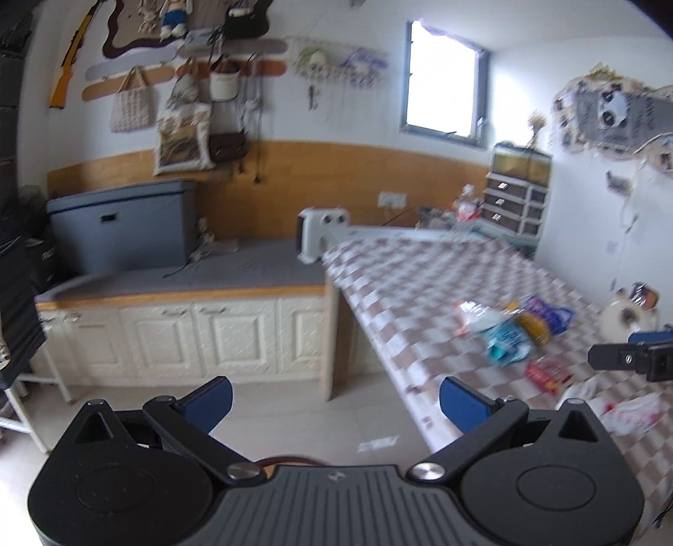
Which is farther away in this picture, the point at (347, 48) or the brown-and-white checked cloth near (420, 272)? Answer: point at (347, 48)
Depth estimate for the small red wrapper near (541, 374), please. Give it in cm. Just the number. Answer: 38.6
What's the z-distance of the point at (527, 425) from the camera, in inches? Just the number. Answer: 3.1
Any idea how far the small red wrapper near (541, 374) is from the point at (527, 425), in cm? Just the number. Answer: 39.8
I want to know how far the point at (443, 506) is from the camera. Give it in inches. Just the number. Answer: 1.9
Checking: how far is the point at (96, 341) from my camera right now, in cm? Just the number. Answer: 111.1
